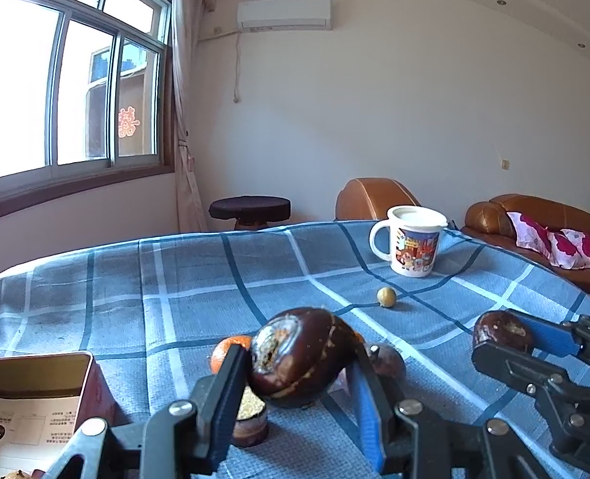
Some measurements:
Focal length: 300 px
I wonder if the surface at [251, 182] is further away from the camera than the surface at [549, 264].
Yes
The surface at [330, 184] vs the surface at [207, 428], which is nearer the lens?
Looking at the surface at [330, 184] and the surface at [207, 428], what sits nearer the lens is the surface at [207, 428].
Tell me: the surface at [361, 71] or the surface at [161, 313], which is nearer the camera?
In this photo, of the surface at [361, 71] and the surface at [161, 313], the one closer to the camera is the surface at [161, 313].
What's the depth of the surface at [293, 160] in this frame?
The range from the camera to the surface at [293, 160] is 2.49 m.
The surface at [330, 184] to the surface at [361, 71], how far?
The direct distance between the surface at [330, 184] and the surface at [361, 71] works out to 1.06 m.
